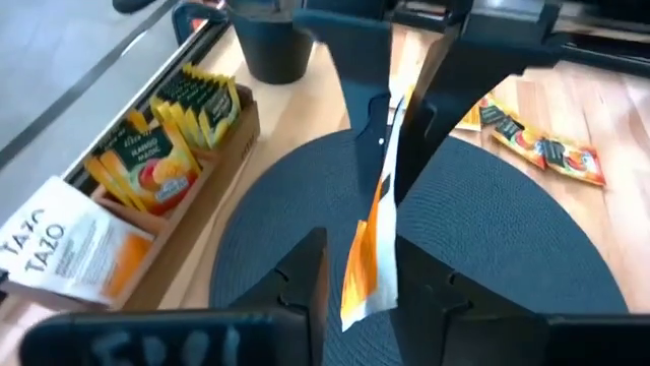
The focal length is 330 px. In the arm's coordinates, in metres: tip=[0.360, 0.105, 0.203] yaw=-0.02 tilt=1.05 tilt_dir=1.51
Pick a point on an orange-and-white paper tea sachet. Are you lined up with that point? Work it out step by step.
Orange-and-white paper tea sachet: pixel (369, 298)
Where the gripper would land if it went straight down: below the picture
Offset right in the picture ≈ 0.001 m
Offset up in the picture ≈ -0.021 m, after correcting for the viewing angle (in raw pixels, the point is above the landing spot)
Picture right, in the arm's axes = (cos(yaw), sin(yaw)) = (cos(-0.02), sin(-0.02)) = (1.000, -0.020)
Picture up, in the arm's axes = (-sin(yaw), cos(yaw)) = (0.020, 1.000)
Move = offset right × picture right + offset up × picture up = 0.001 × (1.000, -0.020) + (-0.021) × (0.020, 1.000) = (0.001, -0.021) m
Target = tip + move = (0.360, 0.105) + (0.001, -0.021) = (0.361, 0.084) m
Length of the move = √(0.001² + (-0.021)²) = 0.021 m
Lined up (within 0.02 m)? 0.021 ≥ 0.02, so no
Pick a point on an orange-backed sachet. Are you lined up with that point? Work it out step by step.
Orange-backed sachet: pixel (572, 157)
Where the gripper would land if it went straight down: below the picture
Offset right in the picture ≈ 0.304 m
Offset up in the picture ≈ 0.230 m
Picture right, in the arm's axes = (cos(yaw), sin(yaw)) = (cos(-0.02), sin(-0.02)) = (1.000, -0.020)
Picture up, in the arm's axes = (-sin(yaw), cos(yaw)) = (0.020, 1.000)
Move = offset right × picture right + offset up × picture up = 0.304 × (1.000, -0.020) + 0.230 × (0.020, 1.000) = (0.309, 0.224) m
Target = tip + move = (0.360, 0.105) + (0.309, 0.224) = (0.669, 0.329) m
Length of the move = √(0.309² + 0.224²) = 0.382 m
Lined up (within 0.02 m)? 0.382 ≥ 0.02, so no
